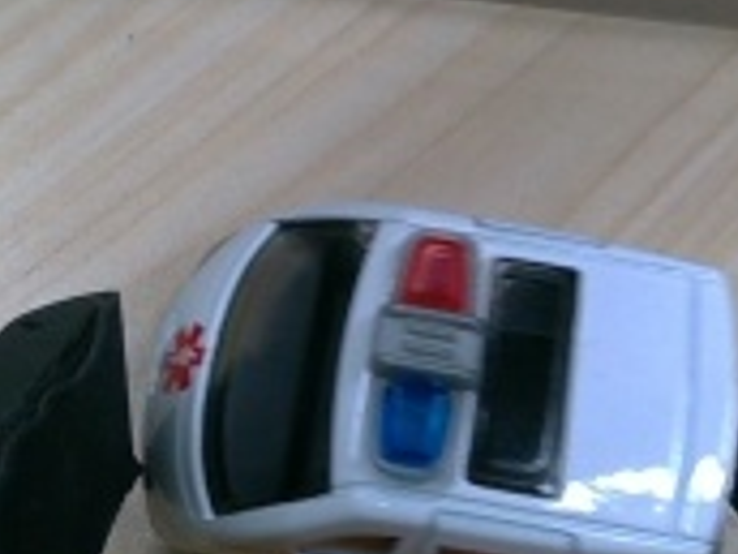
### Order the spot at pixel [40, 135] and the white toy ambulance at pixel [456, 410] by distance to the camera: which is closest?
The white toy ambulance at pixel [456, 410].

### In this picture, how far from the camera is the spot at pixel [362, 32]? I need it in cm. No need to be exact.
About 14 cm.

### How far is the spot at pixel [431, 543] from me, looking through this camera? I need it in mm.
About 86 mm.

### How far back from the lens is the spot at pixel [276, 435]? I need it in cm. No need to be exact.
About 8 cm.

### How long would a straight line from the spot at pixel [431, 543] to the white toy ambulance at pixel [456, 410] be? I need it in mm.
About 17 mm.

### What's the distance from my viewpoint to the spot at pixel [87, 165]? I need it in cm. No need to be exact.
About 13 cm.

